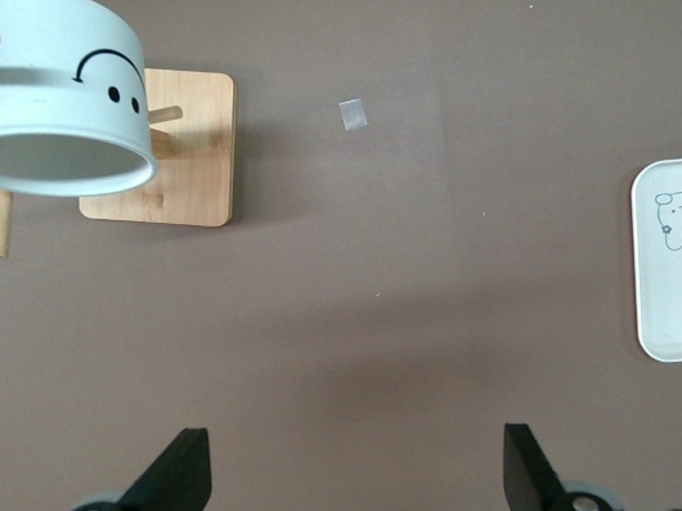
Input: Would you say the small pale scrap is left or right of the gripper? Return JSON.
Output: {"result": "left"}
Input: Determine the left-right offset of the wooden block seen at <191, 188> from the fingertips. Measure in millimeters. A rough figure will do. Return JSON. Use signs: + is right.
Output: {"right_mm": -202}
Input: Is the fingertip distance to the wooden peg seen at <3, 198> shorter than 400 millimeters? Return JSON.
Output: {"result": true}
Input: Along the approach axis only, how far from the fingertips to the wooden block seen at <191, 188>? Measure in millimeters. A rough figure will do. Return JSON.
Output: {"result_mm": 369}
